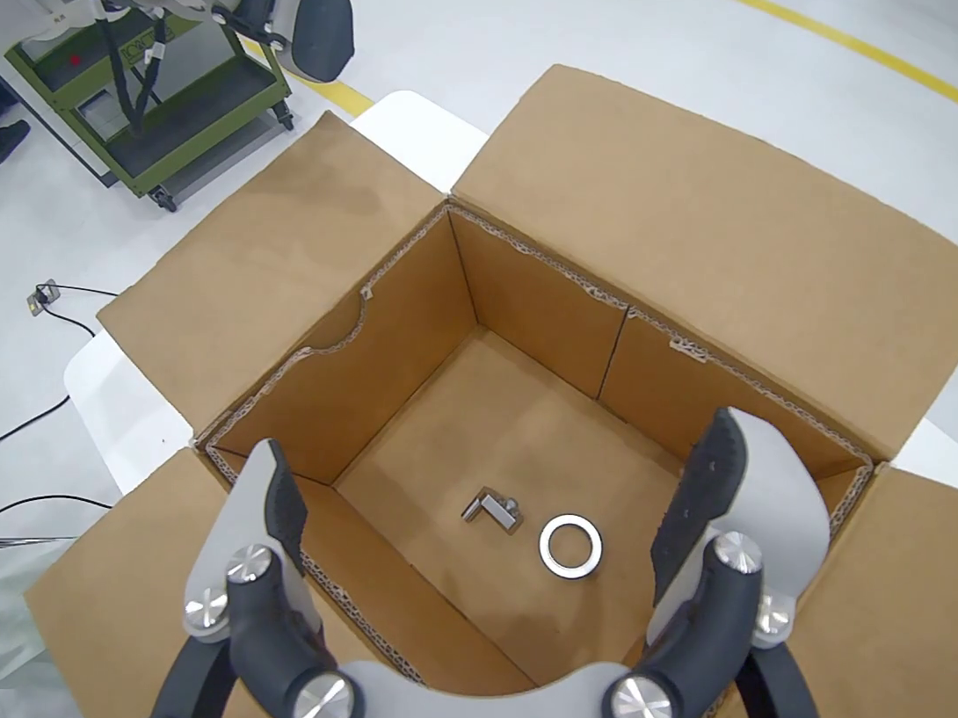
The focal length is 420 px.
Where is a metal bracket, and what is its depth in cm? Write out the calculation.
Pixel: (502, 508)
Edge pixels: (470, 502), (522, 517)
Apparent size = √((522 − 470)² + (517 − 502)²) = 54 px
Physical size ≈ 4.6 cm
Depth = focal length × physical size / apparent size = 420 × 4.6 / 54 = 35.8 cm
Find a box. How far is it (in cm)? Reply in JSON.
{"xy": [540, 334], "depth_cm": 35.8}
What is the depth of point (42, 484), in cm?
110.0
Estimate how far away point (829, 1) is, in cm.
149.4
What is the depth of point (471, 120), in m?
1.443
